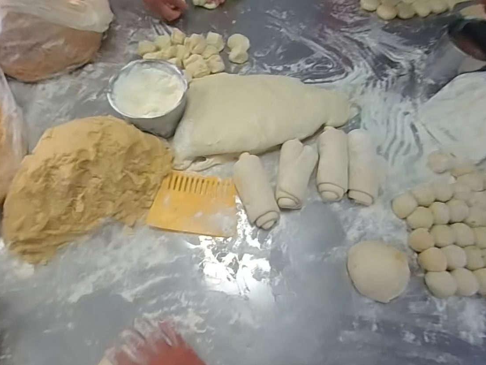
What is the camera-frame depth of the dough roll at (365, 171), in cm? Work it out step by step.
Edge pixels: (363, 129), (364, 204)
True size across the line of sight ~ 16.1 cm
Size in pixels = sqrt((364 - 363)**2 + (204 - 129)**2) = 75 px
Focal length ~ 290 px
Distance from the camera = focal length * true size / size in pixels = 290 * 16.1 / 75 = 62.3 cm
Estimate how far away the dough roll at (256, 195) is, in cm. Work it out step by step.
Edge pixels: (241, 154), (270, 228)
True size across the line of sight ~ 16.0 cm
Size in pixels = sqrt((270 - 241)**2 + (228 - 154)**2) = 79 px
Distance from the camera = focal length * true size / size in pixels = 290 * 16.0 / 79 = 58.7 cm
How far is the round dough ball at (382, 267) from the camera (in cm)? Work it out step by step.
Edge pixels: (347, 271), (410, 271)
True size across the line of sight ~ 11.1 cm
Size in pixels = 410 - 347 = 63 px
Distance from the camera = focal length * true size / size in pixels = 290 * 11.1 / 63 = 51.1 cm
